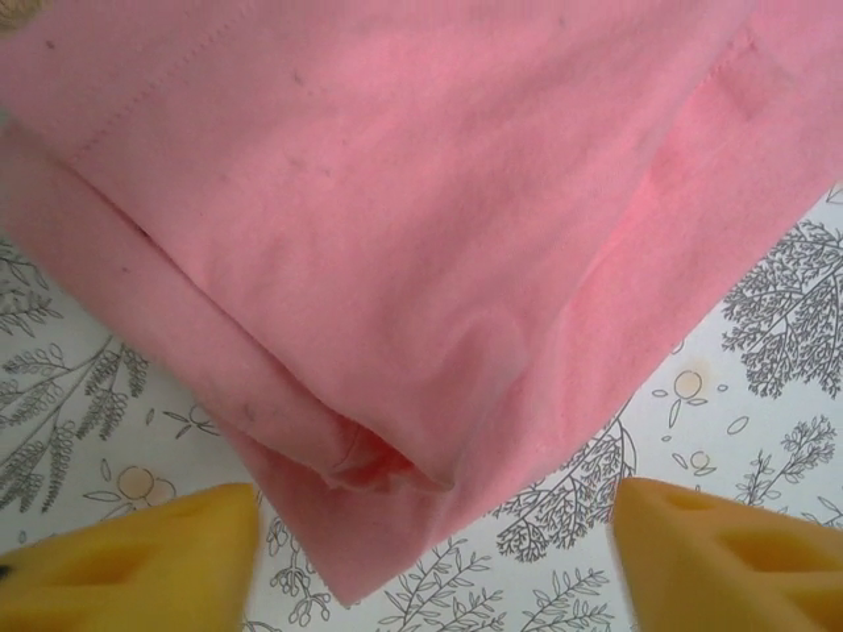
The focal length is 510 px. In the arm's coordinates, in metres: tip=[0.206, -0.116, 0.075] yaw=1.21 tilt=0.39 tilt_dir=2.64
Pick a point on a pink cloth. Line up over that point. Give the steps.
Pink cloth: pixel (414, 233)
Going straight down, the gripper lands at: (429, 460)
Gap right in the image ~ -0.002 m
Gap up in the image ~ 0.053 m
Image right, in the arm's axes = (cos(yaw), sin(yaw)) = (cos(1.21), sin(1.21)) = (0.353, 0.936)
Image up, in the arm's axes = (-sin(yaw), cos(yaw)) = (-0.936, 0.353)
Move = gap right * image right + gap up * image up = -0.002 * (0.353, 0.936) + 0.053 * (-0.936, 0.353) = (-0.050, 0.017) m
New position = tip + move = (0.206, -0.116) + (-0.050, 0.017) = (0.156, -0.099) m
Length of the move = sqrt((-0.050)**2 + 0.017**2) = 0.053 m
Already lined up (within 0.02 m)? 0.053 >= 0.02, so no
